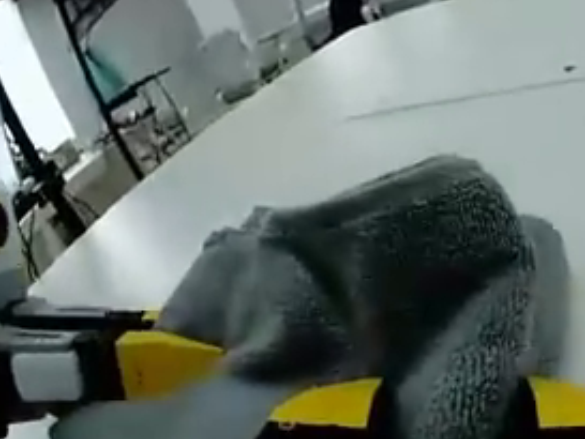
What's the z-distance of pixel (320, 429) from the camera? ~8.9 centimeters
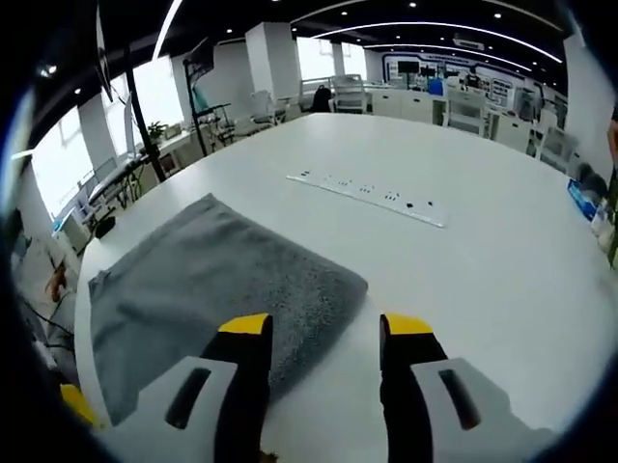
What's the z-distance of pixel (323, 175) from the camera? ~36.1 centimeters
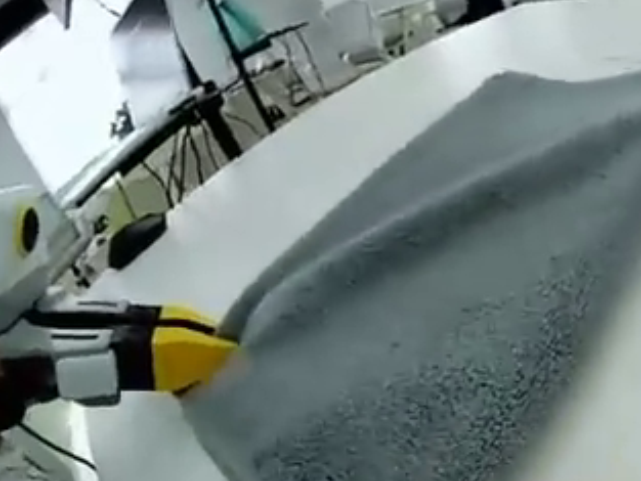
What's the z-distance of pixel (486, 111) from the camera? ~28.9 centimeters
